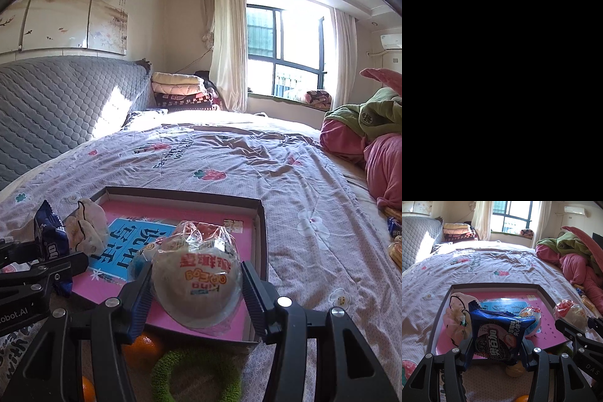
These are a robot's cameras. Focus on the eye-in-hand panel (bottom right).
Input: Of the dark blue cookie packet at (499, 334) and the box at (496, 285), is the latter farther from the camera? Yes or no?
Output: Yes
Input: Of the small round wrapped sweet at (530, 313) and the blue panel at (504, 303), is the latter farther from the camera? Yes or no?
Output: Yes
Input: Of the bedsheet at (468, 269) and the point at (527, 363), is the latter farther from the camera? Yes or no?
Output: No
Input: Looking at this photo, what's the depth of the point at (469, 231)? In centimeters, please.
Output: 134.3
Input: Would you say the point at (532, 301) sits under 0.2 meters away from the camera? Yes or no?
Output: No
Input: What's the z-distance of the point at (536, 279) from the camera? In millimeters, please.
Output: 433
